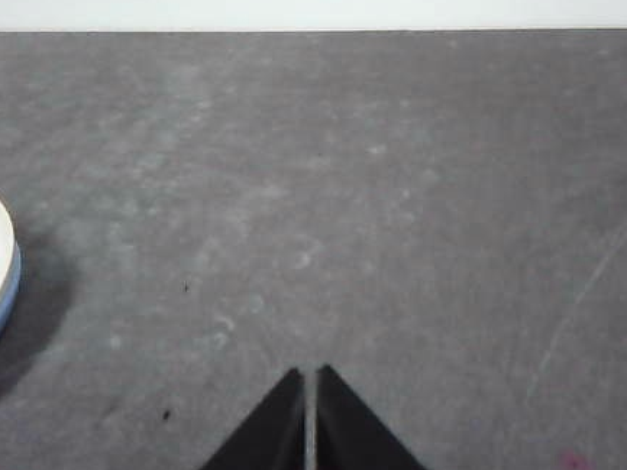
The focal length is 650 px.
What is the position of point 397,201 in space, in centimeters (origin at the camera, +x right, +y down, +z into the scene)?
(5.2, -2.1, 40.4)

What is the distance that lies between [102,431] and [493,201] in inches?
10.08

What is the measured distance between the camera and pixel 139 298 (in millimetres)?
334

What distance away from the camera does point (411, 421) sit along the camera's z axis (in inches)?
10.27

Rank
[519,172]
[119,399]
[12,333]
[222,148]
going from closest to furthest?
[119,399] < [12,333] < [519,172] < [222,148]

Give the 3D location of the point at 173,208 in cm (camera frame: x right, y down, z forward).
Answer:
(-8.8, -1.6, 40.8)

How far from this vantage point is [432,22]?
0.679 meters

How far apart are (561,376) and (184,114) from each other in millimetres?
366

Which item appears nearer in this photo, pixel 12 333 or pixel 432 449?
pixel 432 449

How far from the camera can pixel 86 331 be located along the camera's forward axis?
0.315 m

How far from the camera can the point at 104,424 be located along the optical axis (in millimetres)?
267

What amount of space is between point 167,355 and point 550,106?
0.362 metres

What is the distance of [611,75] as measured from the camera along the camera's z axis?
1.817 ft

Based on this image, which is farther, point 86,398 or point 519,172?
point 519,172

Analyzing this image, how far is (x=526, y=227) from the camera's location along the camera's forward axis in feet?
1.219

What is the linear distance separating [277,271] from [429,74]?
0.307 metres

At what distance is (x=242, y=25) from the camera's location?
709 millimetres

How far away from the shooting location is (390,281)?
33.7 centimetres

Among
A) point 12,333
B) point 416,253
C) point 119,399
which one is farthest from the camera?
point 416,253

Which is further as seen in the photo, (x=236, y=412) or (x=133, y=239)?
(x=133, y=239)

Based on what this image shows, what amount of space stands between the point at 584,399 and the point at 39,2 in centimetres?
70.1

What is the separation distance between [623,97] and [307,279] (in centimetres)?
32.8

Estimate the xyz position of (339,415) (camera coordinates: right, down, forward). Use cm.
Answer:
(0.4, 2.8, 10.0)
